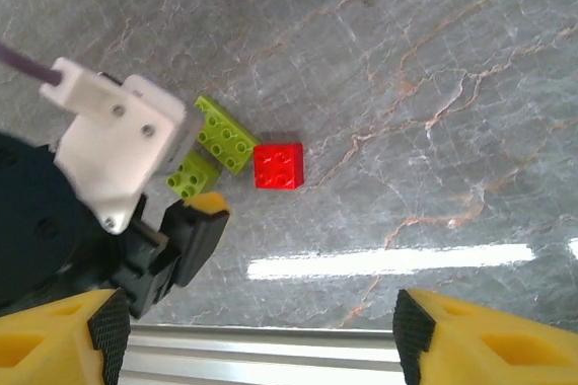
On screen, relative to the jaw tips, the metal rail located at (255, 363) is lower.
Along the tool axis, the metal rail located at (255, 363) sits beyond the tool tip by 16 centimeters.
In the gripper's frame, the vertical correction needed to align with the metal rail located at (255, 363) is 24 centimeters down.
